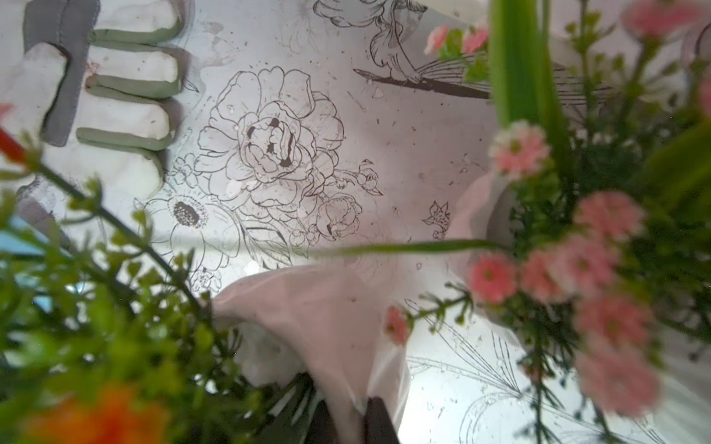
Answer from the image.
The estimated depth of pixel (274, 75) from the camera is 9in.
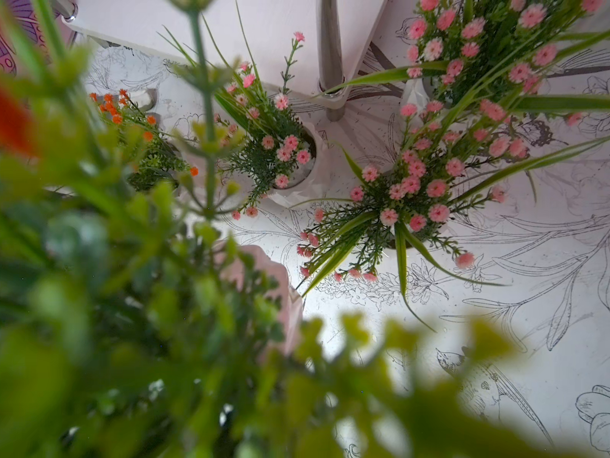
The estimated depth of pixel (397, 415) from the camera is 2in.
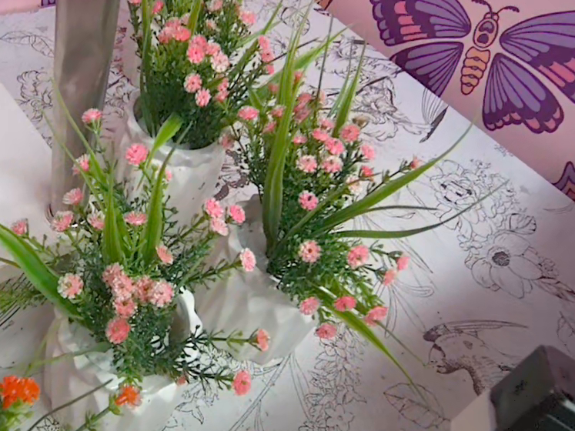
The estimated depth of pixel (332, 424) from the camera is 15in.
